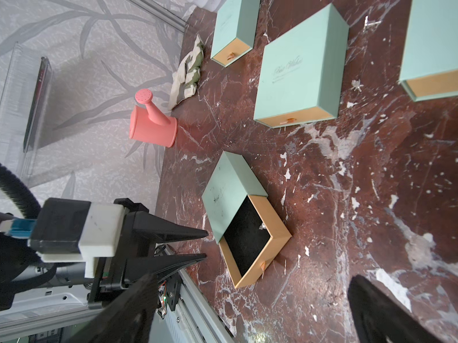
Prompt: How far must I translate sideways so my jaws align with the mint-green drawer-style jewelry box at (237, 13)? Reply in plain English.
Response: The lateral offset of the mint-green drawer-style jewelry box at (237, 13) from the gripper fingertips is 2.6 centimetres left.

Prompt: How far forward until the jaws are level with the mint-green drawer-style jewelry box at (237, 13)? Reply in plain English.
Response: Along the gripper's pointing direction, the mint-green drawer-style jewelry box at (237, 13) lies ahead of the fingertips by 32.9 centimetres.

